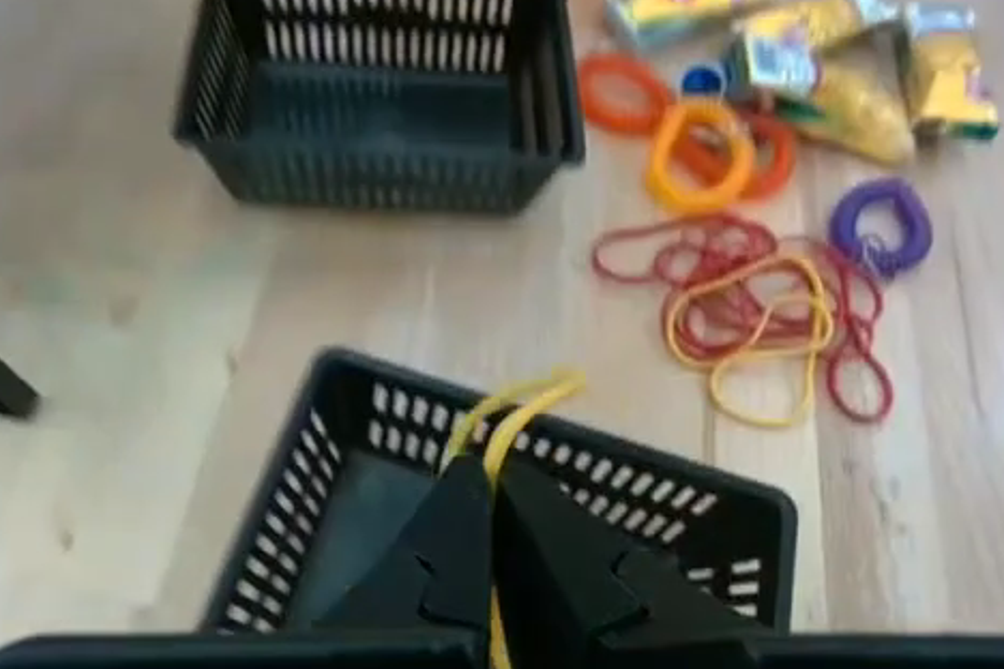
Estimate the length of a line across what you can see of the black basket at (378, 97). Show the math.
Real size ~ 15.3 cm
Opposite edges: (186, 83), (576, 95)
Apparent size = sqrt((576 - 186)**2 + (95 - 83)**2) = 390 px
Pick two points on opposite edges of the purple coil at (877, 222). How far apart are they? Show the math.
Real size ~ 4.6 cm
Opposite edges: (847, 192), (919, 263)
Apparent size = sqrt((919 - 847)**2 + (263 - 192)**2) = 101 px
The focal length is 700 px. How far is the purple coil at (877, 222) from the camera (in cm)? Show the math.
Distance from the camera = focal length * real size / apparent size = 700 * 4.6 / 101 = 31.9 cm
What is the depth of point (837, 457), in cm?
27.6
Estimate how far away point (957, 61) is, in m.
0.350
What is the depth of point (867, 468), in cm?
27.5
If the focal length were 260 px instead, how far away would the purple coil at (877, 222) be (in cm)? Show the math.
Distance from the camera = focal length * real size / apparent size = 260 * 4.6 / 101 = 11.8 cm
